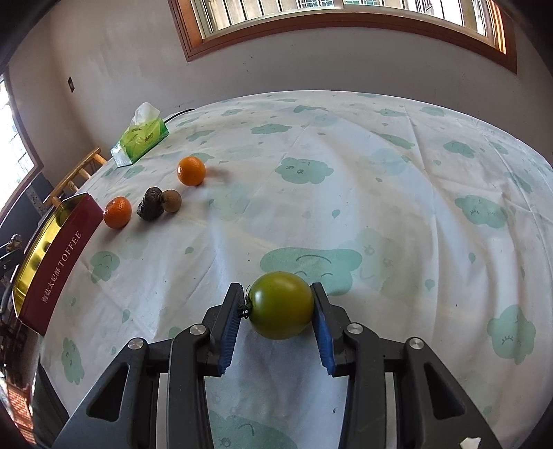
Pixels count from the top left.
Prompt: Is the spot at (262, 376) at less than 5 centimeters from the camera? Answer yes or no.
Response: no

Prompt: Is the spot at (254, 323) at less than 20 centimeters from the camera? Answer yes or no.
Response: yes

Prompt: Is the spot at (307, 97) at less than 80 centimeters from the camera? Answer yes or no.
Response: yes

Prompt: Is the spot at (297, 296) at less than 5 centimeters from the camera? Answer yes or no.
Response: no

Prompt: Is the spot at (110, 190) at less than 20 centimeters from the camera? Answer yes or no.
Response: no

